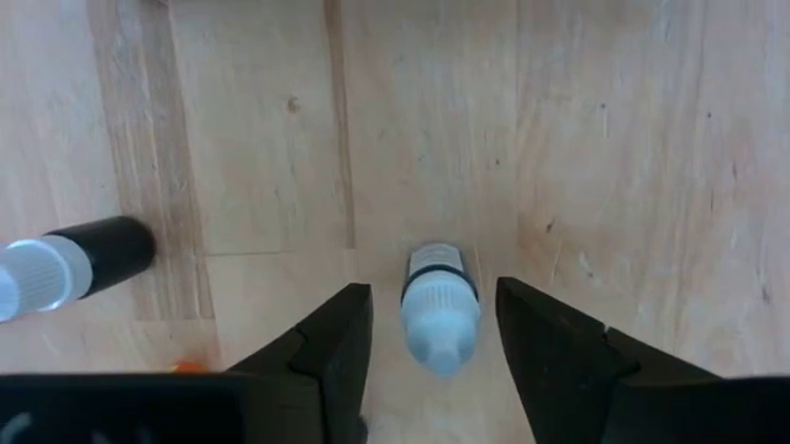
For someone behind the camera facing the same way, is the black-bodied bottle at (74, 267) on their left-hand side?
yes
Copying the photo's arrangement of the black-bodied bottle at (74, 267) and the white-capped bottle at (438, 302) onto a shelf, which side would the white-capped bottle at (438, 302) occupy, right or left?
right
